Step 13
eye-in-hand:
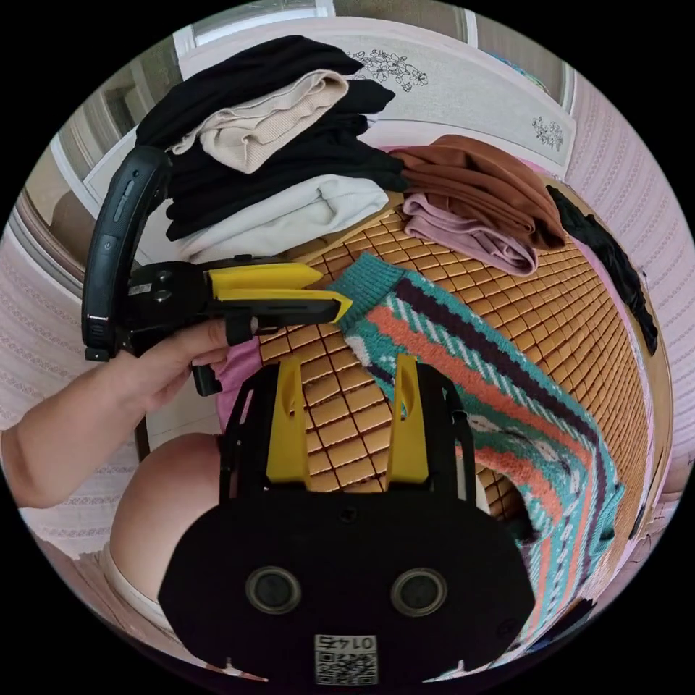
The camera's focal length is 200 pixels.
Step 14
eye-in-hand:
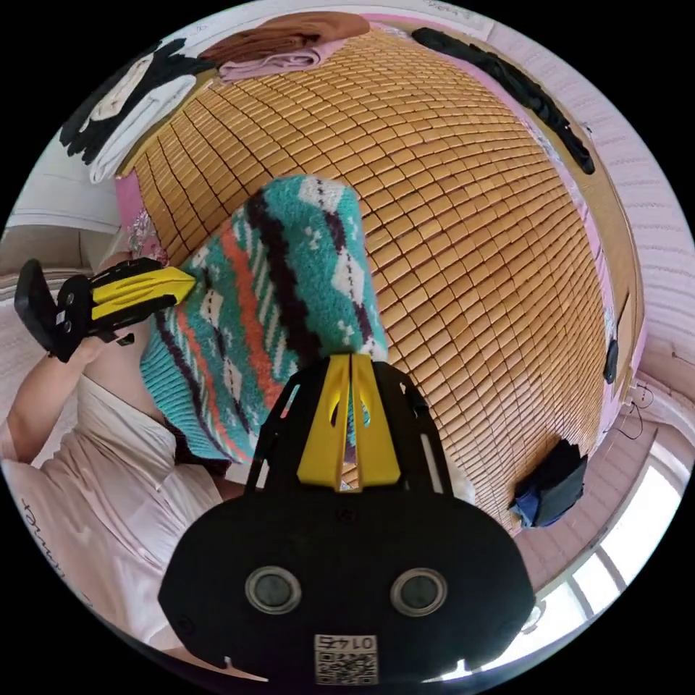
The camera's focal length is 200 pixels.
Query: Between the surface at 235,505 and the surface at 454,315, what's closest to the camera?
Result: surface at 235,505
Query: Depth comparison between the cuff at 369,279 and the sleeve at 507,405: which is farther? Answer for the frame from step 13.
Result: cuff
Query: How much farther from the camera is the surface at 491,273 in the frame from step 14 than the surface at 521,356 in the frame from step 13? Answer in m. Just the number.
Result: 0.046
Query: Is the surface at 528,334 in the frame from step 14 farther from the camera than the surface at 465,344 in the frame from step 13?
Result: Yes
